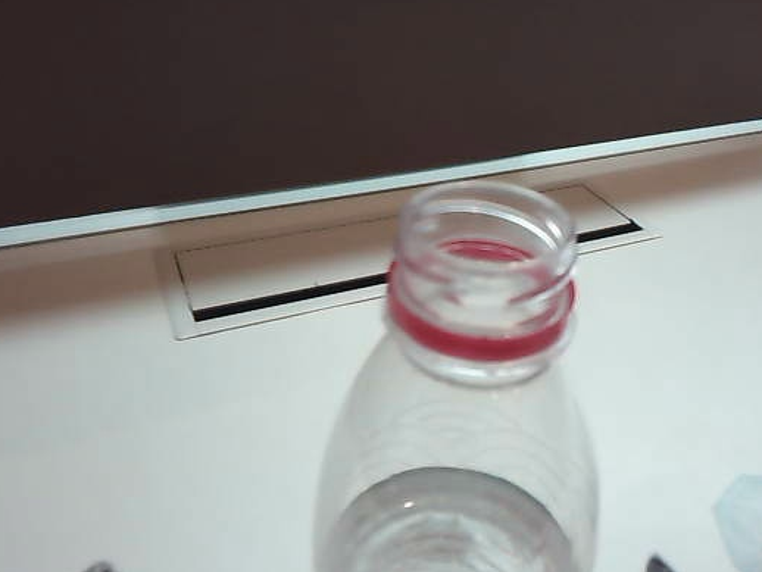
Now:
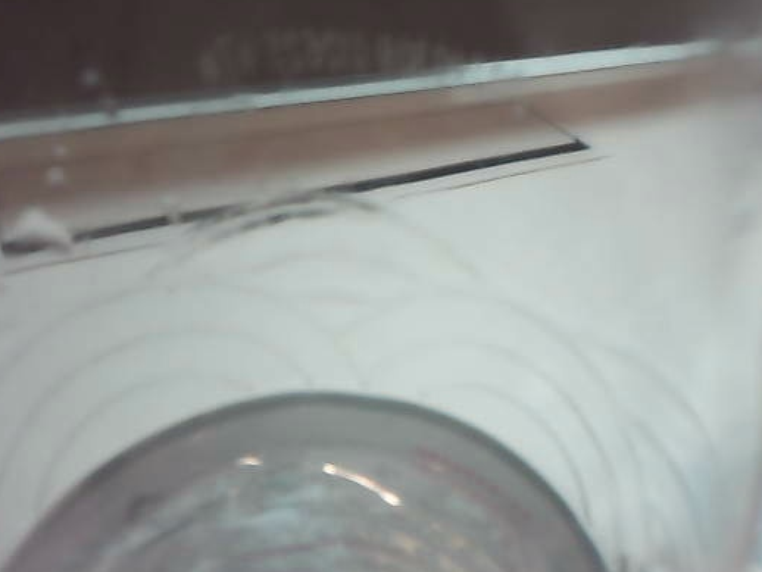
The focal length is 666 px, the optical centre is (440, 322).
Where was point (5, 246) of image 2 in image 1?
[194, 313]
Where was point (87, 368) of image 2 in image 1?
[266, 409]
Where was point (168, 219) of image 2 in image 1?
[307, 292]
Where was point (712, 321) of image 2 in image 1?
[731, 388]
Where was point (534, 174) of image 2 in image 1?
[591, 253]
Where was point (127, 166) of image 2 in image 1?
[271, 246]
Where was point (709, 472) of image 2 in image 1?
[717, 508]
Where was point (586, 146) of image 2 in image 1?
[638, 227]
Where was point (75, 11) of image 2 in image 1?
[240, 129]
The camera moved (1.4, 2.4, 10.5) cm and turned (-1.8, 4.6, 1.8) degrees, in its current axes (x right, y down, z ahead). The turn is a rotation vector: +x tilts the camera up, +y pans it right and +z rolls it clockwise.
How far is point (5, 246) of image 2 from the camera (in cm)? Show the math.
Same point in image 1: (194, 313)
Lens distortion: small
Without the rotation = (194, 313) rotated by (1.8, -4.6, -1.8) degrees = (131, 300)
Disparity in x = 131 - 5 = 126 px
Pixels from centre = 131 - 440 = -309 px
Depth = (focal length × move right - pixels from centre × move ahead) / disparity = (666 × 1.4 - (-309) × 10.5) / 126 = (932.4 - (-3244.5)) / 126 = 4176.9 / 126 = 33.1 cm
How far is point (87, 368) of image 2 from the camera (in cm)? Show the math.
Same point in image 1: (266, 409)
Lens distortion: small
Without the rotation = (266, 409) rotated by (1.8, -4.6, -1.8) degrees = (211, 396)
Disparity in x = 211 - 87 = 124 px
Pixels from centre = 211 - 440 = -229 px
Depth = (focal length × move right - pixels from centre × move ahead) / disparity = (666 × 1.4 - (-229) × 10.5) / 124 = (932.4 - (-2404.5)) / 124 = 3336.9 / 124 = 26.9 cm
